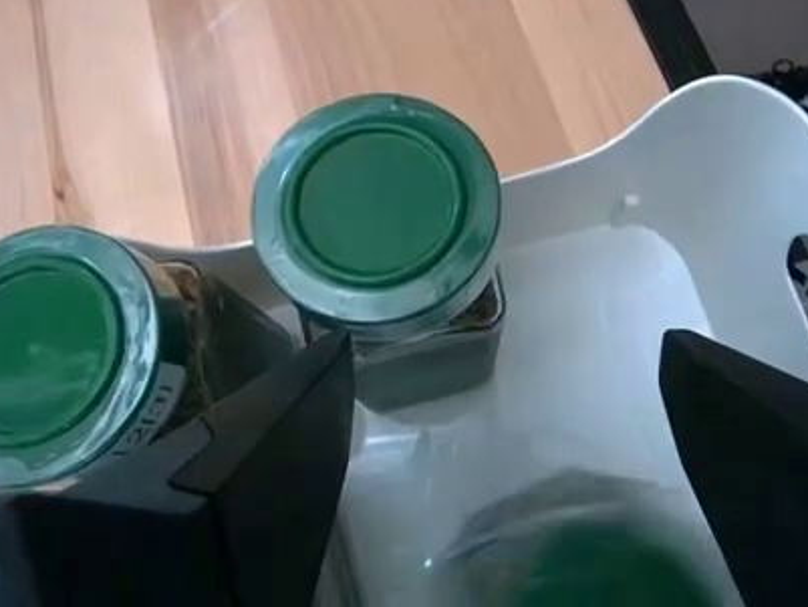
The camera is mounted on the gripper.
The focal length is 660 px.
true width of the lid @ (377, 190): 44 mm
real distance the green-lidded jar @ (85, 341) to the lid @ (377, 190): 58 mm
